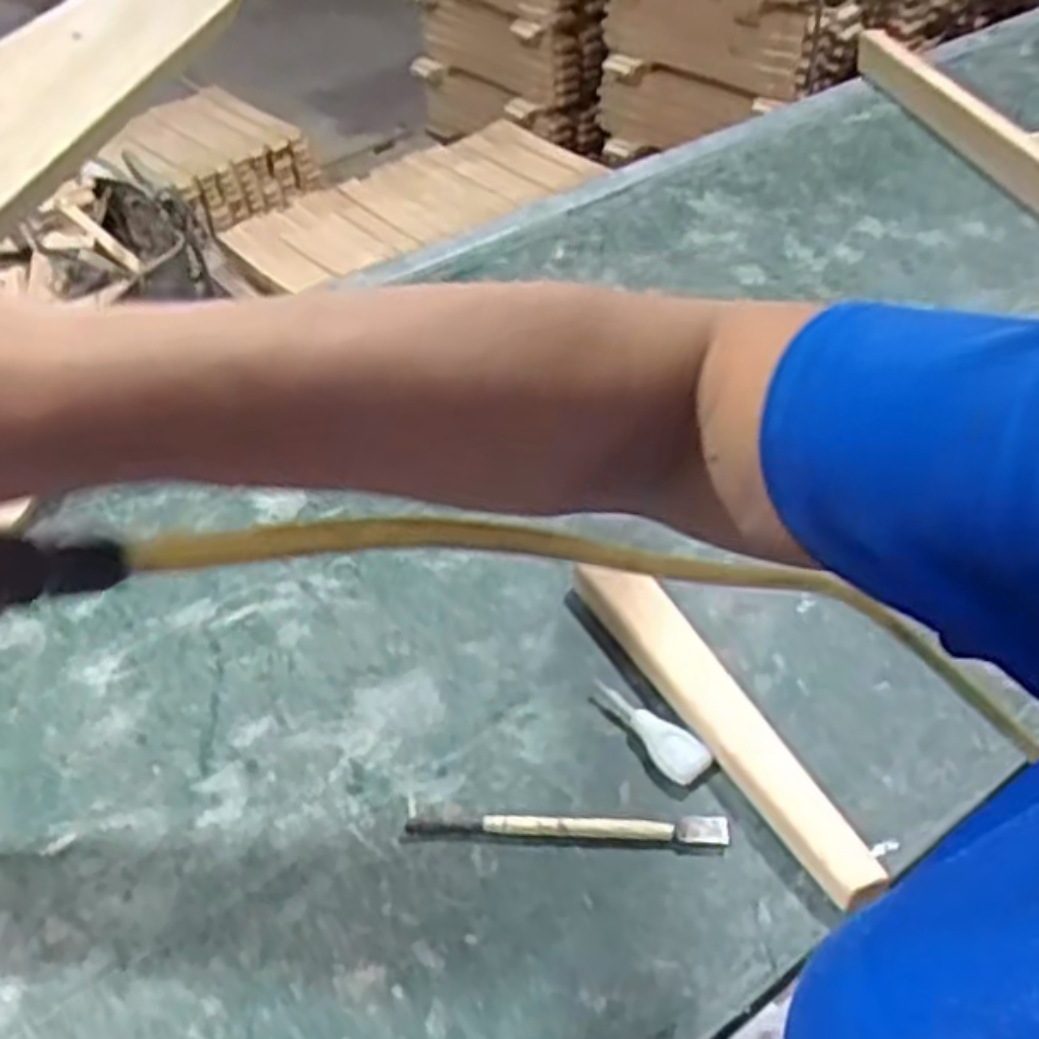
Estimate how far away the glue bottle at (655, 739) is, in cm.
77.6
